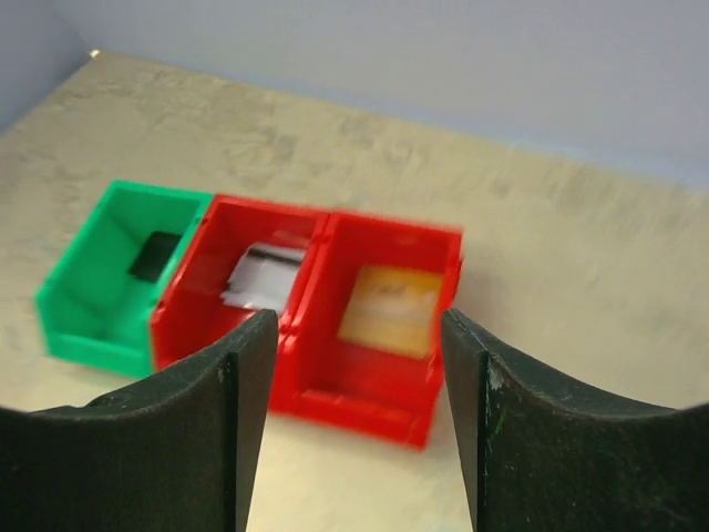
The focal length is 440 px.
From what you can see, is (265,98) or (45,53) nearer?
(265,98)

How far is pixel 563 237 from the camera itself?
0.45 m

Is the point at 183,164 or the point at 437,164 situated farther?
the point at 183,164

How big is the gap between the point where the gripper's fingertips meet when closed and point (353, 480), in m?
0.26

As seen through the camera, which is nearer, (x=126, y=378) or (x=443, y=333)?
(x=443, y=333)

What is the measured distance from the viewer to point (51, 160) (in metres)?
0.61

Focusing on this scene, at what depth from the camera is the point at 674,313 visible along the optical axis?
1.303ft

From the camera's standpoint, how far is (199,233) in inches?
15.74

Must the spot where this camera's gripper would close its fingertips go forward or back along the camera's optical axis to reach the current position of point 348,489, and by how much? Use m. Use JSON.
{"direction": "forward", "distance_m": 0.204}

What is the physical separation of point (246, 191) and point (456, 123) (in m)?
0.28

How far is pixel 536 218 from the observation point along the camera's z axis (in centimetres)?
46.6

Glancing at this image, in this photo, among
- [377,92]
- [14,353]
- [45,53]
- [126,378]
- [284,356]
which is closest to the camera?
[284,356]

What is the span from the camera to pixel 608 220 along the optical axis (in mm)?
455

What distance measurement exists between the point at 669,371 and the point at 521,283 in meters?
0.14

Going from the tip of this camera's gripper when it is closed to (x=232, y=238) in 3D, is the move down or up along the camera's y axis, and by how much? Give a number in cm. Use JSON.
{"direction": "up", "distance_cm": 4.9}

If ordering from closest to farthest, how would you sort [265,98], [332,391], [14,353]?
1. [332,391]
2. [14,353]
3. [265,98]

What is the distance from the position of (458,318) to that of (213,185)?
1.587 ft

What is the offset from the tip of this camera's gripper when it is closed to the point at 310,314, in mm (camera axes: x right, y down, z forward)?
(-40, 18, 204)

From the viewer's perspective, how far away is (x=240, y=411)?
0.10 metres

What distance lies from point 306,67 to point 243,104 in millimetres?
113

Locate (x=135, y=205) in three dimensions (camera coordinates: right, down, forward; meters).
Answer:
(-0.237, -0.070, 0.453)

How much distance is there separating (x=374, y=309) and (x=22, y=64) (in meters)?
0.69

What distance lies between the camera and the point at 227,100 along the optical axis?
0.63m

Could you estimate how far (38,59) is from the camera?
0.68 metres

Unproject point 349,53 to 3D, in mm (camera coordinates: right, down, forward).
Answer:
(-15, -266, 528)

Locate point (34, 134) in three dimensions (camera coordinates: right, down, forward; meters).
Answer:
(-0.490, -0.206, 0.644)

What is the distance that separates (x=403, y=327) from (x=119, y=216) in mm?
316
